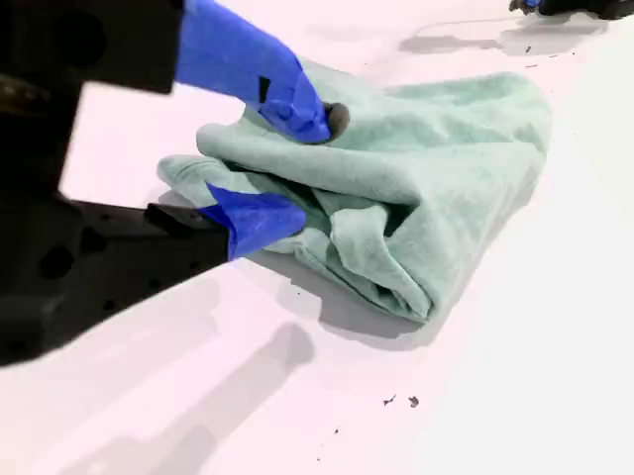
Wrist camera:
* **measured depth of the surface at 493,415:** 4.6 inches.
* **distance between the surface at 23,402 and the surface at 191,300:** 2.2 inches.
* **depth of the surface at 38,378:** 5.3 inches.
* **depth separation the surface at 191,300 to the surface at 134,183:** 2.4 inches.
